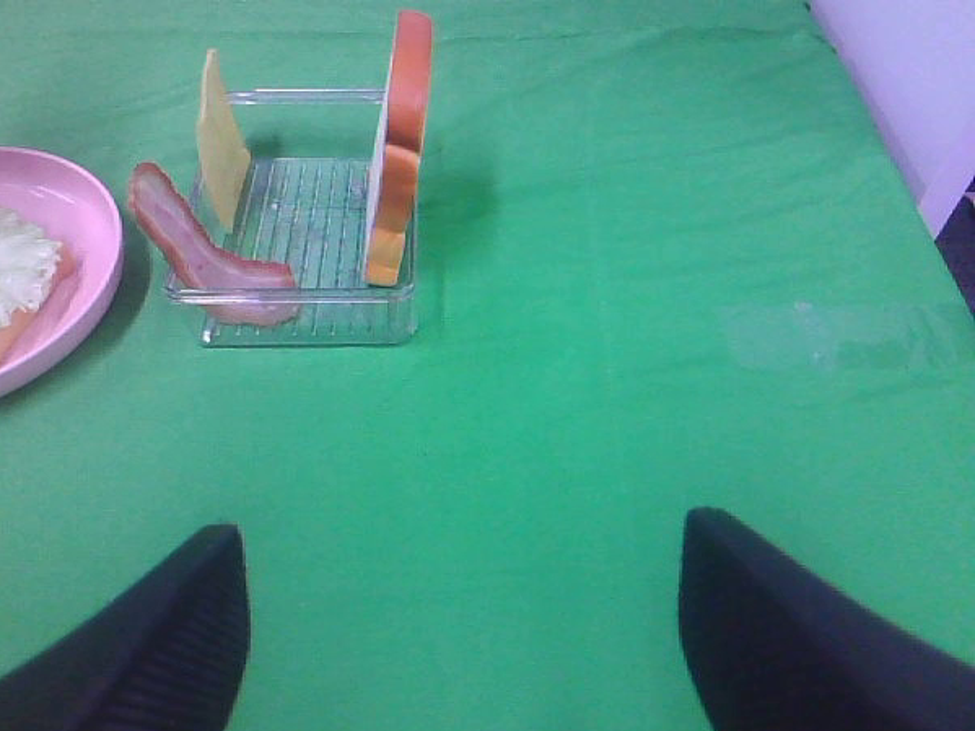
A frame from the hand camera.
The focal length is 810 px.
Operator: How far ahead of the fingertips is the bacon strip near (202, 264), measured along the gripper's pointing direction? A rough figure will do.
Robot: 338 millimetres
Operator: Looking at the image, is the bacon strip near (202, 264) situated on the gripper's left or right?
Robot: left
